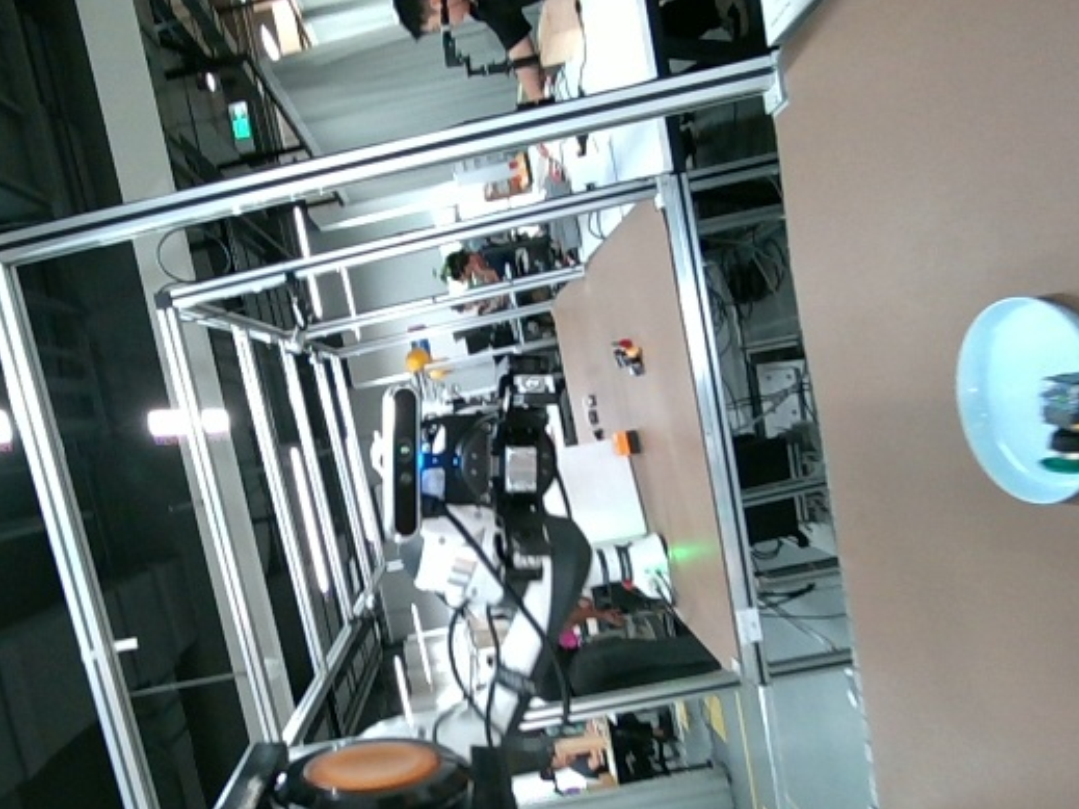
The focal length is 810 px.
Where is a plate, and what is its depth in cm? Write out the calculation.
Location: (1023, 340)
Edge pixels: (1025, 298), (1025, 500)
Apparent size = 500 - 298 = 202 px
Real size ≈ 18.1 cm
Distance from the camera = focal length · real size / apparent size = 810 · 18.1 / 202 = 72.6 cm
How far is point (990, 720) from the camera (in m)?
0.89
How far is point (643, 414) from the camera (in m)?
2.44
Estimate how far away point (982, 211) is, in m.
0.74
